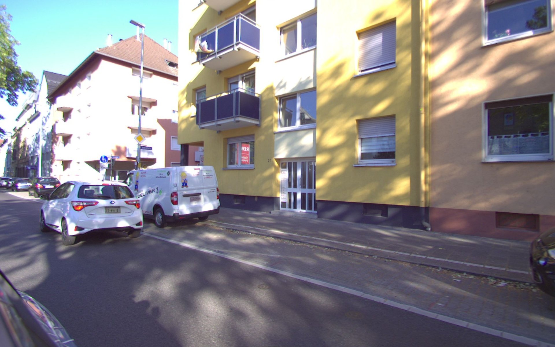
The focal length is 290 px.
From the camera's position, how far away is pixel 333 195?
962 centimetres

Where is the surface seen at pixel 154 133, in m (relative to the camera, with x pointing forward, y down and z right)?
(28.47, -3.72, -11.71)

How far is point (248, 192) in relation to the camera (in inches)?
486

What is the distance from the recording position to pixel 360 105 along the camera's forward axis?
908 cm

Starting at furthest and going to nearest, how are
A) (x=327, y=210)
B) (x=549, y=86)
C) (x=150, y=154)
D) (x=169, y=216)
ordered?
(x=150, y=154) > (x=327, y=210) > (x=169, y=216) > (x=549, y=86)

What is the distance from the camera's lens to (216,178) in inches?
381

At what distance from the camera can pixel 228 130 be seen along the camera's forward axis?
13.3m

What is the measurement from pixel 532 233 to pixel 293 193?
23.0 feet

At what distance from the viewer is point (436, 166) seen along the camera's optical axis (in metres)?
7.72

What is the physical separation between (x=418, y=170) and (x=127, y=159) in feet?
83.7

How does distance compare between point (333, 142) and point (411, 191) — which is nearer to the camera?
point (411, 191)

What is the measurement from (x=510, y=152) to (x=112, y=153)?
27373 millimetres

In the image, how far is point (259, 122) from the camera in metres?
12.0

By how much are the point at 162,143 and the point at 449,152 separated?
26.8m

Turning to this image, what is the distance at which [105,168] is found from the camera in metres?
22.9

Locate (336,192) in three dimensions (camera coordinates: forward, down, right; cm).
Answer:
(956, 64, 212)

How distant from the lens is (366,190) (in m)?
8.89

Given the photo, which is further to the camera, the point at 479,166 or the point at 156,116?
the point at 156,116

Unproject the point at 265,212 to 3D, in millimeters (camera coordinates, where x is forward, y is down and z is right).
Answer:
(11801, 1584, -298)

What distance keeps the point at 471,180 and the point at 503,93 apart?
209 cm

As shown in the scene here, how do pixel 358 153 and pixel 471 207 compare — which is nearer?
pixel 471 207

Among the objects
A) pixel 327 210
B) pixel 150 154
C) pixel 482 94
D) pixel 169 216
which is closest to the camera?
pixel 482 94

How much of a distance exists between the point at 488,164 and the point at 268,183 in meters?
7.16
